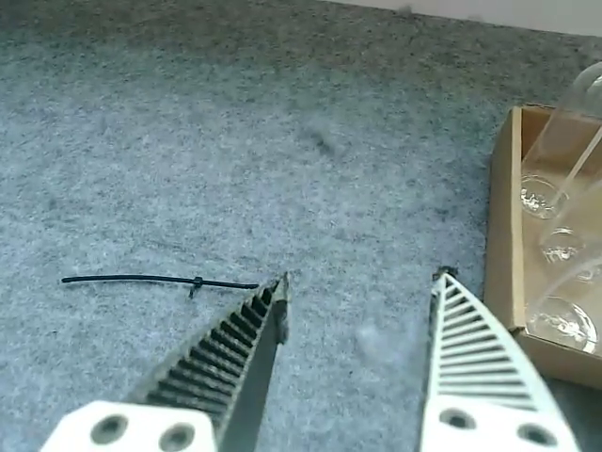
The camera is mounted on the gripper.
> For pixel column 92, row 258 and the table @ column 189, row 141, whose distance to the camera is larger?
The table @ column 189, row 141.
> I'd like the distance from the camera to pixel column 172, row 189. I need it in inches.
Estimated at 10.8 inches.
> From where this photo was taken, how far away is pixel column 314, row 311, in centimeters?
About 22.9 centimeters from the camera.
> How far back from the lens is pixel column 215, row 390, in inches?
It's roughly 3.4 inches from the lens.
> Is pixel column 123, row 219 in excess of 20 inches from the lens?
No.
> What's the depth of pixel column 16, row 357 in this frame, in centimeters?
The camera is 21.4 centimeters from pixel column 16, row 357.
